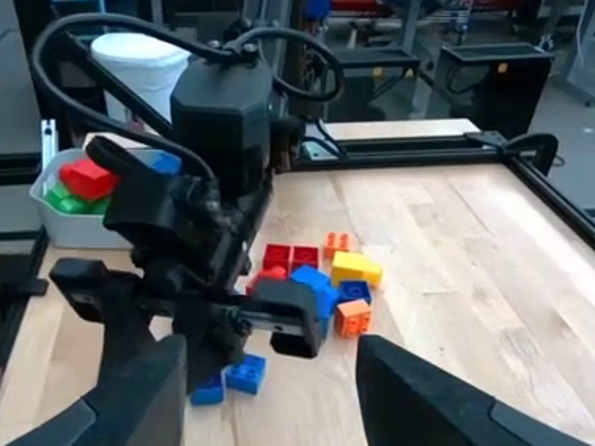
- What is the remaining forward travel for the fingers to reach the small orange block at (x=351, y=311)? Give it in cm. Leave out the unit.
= 39.2
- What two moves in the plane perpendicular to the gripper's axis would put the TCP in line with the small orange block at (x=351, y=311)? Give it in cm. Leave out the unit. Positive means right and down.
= +12.5, +18.0
